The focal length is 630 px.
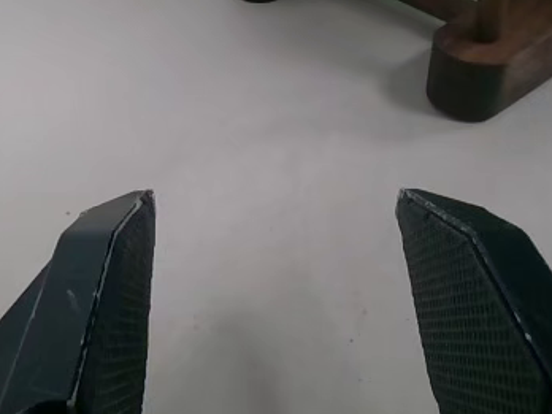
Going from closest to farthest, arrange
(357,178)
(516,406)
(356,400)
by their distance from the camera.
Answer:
(516,406) < (356,400) < (357,178)

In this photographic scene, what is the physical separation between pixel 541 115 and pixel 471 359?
0.386 feet

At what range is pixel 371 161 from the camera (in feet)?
0.553

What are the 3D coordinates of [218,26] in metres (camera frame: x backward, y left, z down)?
(-0.217, 0.020, -0.064)

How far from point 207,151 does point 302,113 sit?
0.101 feet

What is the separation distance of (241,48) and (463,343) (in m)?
0.147

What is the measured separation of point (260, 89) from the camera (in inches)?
7.53

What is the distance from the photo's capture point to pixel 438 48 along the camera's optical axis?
16.9cm

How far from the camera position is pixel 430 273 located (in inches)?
3.83

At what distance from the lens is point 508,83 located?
0.556 ft

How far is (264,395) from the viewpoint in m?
0.125

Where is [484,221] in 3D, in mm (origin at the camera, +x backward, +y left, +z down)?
(-86, -27, 2)

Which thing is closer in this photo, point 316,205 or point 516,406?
point 516,406

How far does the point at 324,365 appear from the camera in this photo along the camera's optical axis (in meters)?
0.128

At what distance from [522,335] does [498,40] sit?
0.399ft

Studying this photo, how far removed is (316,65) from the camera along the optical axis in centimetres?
19.8

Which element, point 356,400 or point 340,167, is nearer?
point 356,400

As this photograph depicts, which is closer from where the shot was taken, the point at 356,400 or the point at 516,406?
the point at 516,406

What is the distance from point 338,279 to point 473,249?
6.5cm

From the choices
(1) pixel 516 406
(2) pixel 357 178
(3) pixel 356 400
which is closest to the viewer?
(1) pixel 516 406

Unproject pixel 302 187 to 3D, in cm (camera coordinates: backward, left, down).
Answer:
(-16.2, -0.6, -0.5)

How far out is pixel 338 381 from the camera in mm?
126

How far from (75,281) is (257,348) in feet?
0.219
